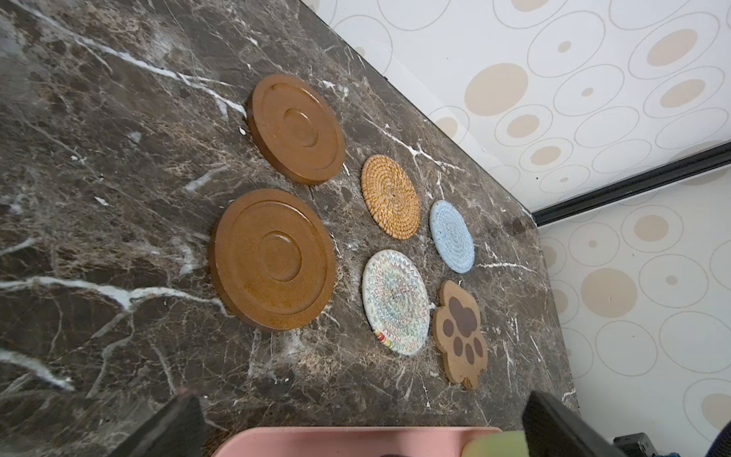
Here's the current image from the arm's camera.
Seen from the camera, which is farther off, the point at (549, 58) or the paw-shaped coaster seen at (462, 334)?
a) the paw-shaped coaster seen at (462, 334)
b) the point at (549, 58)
b) the point at (549, 58)
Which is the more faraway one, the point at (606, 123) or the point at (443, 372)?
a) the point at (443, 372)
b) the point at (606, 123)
b) the point at (606, 123)
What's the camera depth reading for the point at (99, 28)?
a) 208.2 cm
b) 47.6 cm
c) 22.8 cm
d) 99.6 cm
c) 22.8 cm
